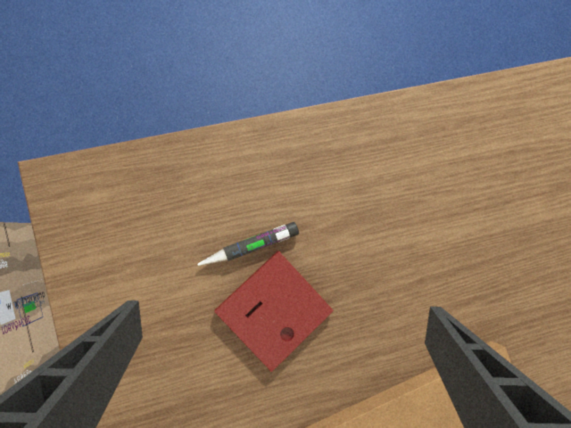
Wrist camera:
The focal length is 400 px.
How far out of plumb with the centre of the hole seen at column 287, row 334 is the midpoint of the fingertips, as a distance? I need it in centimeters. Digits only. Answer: 9.3
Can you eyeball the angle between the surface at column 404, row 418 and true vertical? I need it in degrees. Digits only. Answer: 90
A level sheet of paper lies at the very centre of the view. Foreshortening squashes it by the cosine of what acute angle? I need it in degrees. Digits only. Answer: 8
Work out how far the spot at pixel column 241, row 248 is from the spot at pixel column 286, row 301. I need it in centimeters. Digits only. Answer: 7.7
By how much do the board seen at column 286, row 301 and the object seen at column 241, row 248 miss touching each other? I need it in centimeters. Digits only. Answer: 0.9
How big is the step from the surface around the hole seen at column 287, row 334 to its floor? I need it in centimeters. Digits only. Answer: 0.6
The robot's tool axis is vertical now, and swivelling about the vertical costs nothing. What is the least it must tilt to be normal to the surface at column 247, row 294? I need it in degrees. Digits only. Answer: 0
